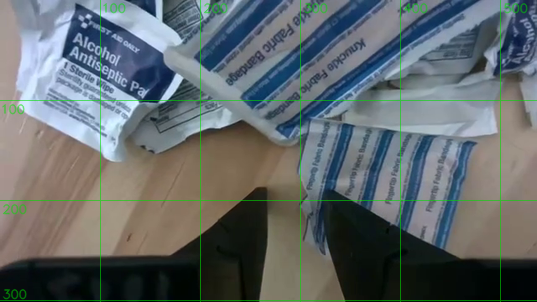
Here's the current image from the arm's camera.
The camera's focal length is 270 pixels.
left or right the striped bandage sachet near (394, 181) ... Right.
